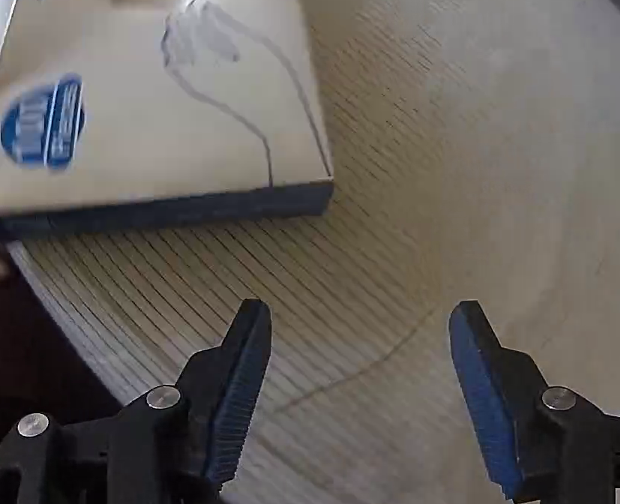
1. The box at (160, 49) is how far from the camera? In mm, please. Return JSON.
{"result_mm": 141}
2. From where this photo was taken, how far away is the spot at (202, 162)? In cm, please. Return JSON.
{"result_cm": 13.2}
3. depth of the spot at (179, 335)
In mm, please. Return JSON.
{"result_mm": 145}
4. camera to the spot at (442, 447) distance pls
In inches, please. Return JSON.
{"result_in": 5.8}
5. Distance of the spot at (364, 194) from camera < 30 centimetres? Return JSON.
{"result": true}
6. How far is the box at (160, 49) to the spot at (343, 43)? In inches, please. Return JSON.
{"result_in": 3.2}
